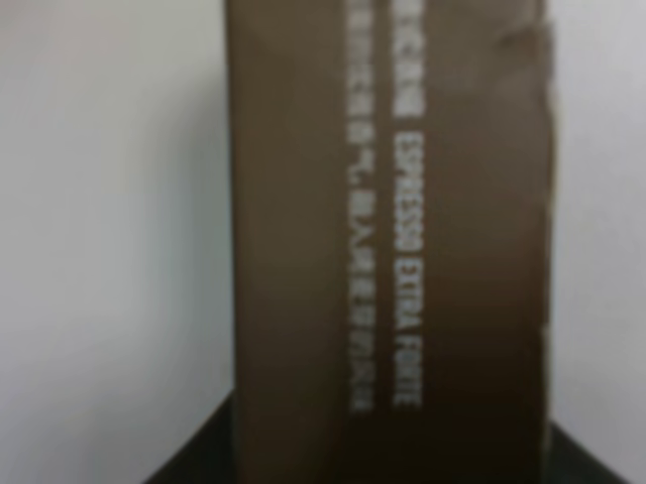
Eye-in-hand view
**Question:** Say how far the spot at (568, 409) is from the box located at (389, 243). A rough figure will do. Don't use digits.
**Answer:** nine centimetres

**Question:** the depth at the box located at (389, 243)? A rough figure will do. Don't use digits.
**Answer:** seven centimetres

**Question:** Nearer to camera: the spot at (394, 306), or the spot at (565, 231)?
**Answer:** the spot at (394, 306)

**Question:** closer to camera: the spot at (91, 283) or the spot at (628, 76)?
**Answer:** the spot at (628, 76)

**Question:** Camera-to-spot at (568, 409) range? A rough figure will do. Don't use digits.
**Answer:** fourteen centimetres

**Question:** In this picture, how far from the camera is the spot at (422, 264)? A rough figure will do. Don't use digits.
**Answer:** seven centimetres

**Question:** Where along the depth axis is the spot at (109, 420), counting from the camera? A rough figure will do. Don't use digits.
**Answer:** fifteen centimetres

